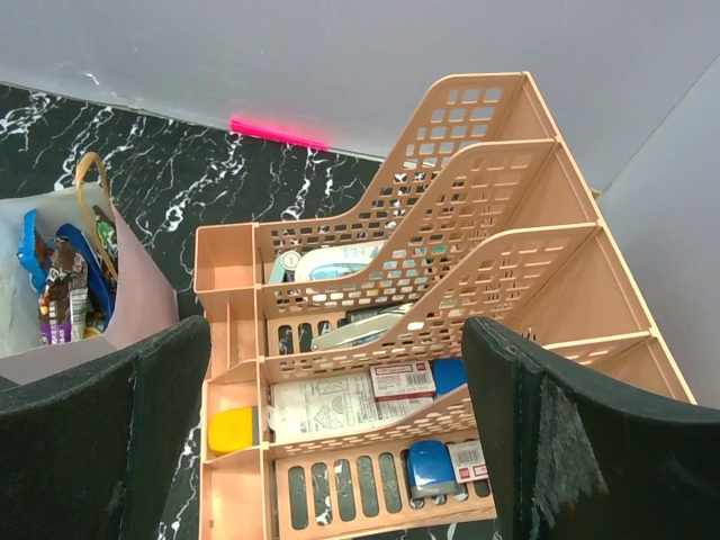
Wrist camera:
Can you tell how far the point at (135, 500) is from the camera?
97 mm

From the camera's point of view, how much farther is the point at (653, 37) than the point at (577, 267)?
159 mm

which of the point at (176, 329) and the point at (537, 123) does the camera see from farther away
the point at (537, 123)

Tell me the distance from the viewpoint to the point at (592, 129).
596 mm

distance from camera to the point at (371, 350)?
448 mm

